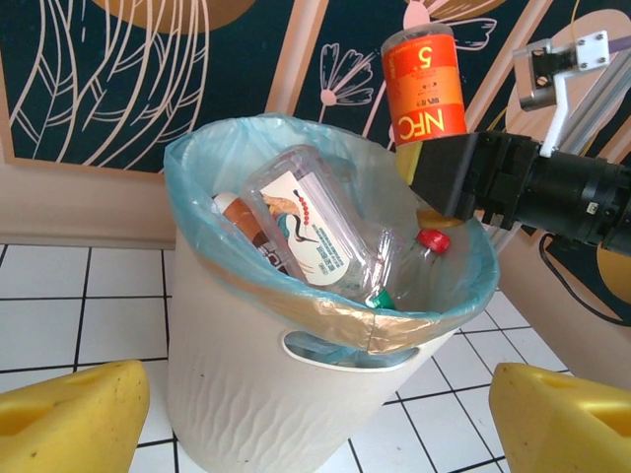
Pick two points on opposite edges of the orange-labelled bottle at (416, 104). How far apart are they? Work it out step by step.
Physical span ≈ 5.5 cm
Opposite edges: (390, 108), (461, 98)
Span in the image = √((461 − 390)² + (108 − 98)²) = 72 px
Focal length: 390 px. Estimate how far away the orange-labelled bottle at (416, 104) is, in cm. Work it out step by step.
Distance = focal length × physical span / span in the image = 390 × 5.5 / 72 = 29.8 cm
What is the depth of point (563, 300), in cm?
79.4
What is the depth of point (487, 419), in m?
0.56
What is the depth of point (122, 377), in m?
0.08
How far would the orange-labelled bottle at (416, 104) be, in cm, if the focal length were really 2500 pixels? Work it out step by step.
Distance = focal length × physical span / span in the image = 2500 × 5.5 / 72 = 191.0 cm
